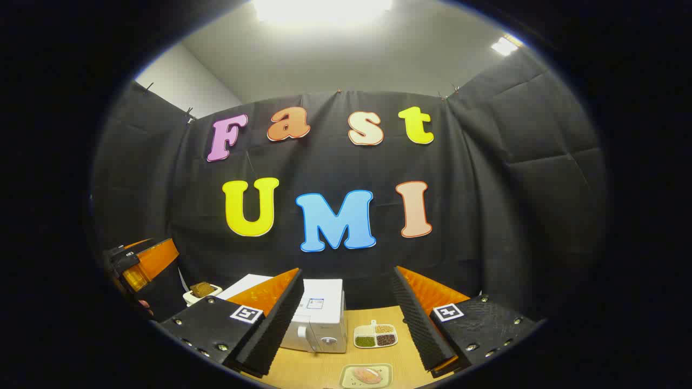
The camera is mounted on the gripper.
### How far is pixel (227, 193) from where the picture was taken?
Its depth is about 70.5 cm.

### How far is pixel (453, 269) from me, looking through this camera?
Approximately 70.6 cm.

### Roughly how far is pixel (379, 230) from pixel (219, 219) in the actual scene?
Close to 77.9 cm.

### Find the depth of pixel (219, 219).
I'd say 68.5 cm.

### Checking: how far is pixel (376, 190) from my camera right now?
Around 76.0 cm.

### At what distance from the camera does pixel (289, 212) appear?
Looks like 73.2 cm.

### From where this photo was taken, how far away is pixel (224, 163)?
About 71.7 cm from the camera.

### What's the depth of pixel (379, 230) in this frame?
74.0 cm.

